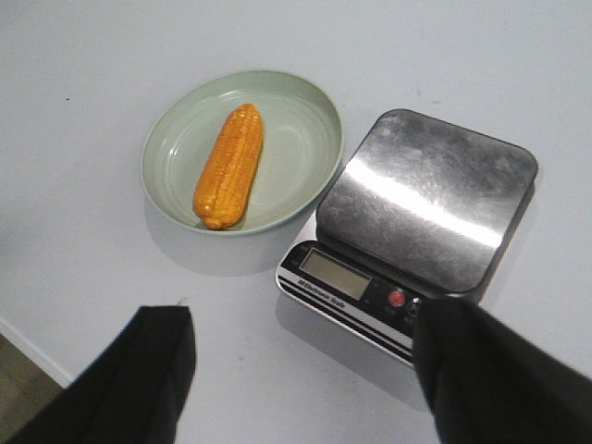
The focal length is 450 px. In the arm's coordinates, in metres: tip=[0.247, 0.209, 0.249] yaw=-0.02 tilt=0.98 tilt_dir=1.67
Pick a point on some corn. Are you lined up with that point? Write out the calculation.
Corn: at (223, 187)
Spot straight below the gripper: below the picture
Gap right in the picture ≈ -0.097 m
Gap up in the picture ≈ 0.200 m
Picture right, in the arm's axes = (cos(yaw), sin(yaw)) = (cos(-0.02), sin(-0.02)) = (1.000, -0.020)
Picture up, in the arm's axes = (-sin(yaw), cos(yaw)) = (0.020, 1.000)
Move = gap right · picture right + gap up · picture up = -0.097 · (1.000, -0.020) + 0.200 · (0.020, 1.000) = (-0.093, 0.202) m
New position = tip + move = (0.247, 0.209) + (-0.093, 0.202) = (0.154, 0.411) m
Length of the move = √((-0.093)² + 0.202²) = 0.222 m
Lined up (within 0.02 m)? 0.222 ≥ 0.02, so no
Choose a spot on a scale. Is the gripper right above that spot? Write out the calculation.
Scale: at (413, 224)
Spot straight below the gripper: below the picture
Gap right in the picture ≈ 0.054 m
Gap up in the picture ≈ 0.150 m
Picture right, in the arm's axes = (cos(yaw), sin(yaw)) = (cos(-0.02), sin(-0.02)) = (1.000, -0.020)
Picture up, in the arm's axes = (-sin(yaw), cos(yaw)) = (0.020, 1.000)
Move = gap right · picture right + gap up · picture up = 0.054 · (1.000, -0.020) + 0.150 · (0.020, 1.000) = (0.057, 0.149) m
New position = tip + move = (0.247, 0.209) + (0.057, 0.149) = (0.304, 0.358) m
Length of the move = √(0.057² + 0.149²) = 0.160 m
Lined up (within 0.02 m)? 0.160 ≥ 0.02, so no
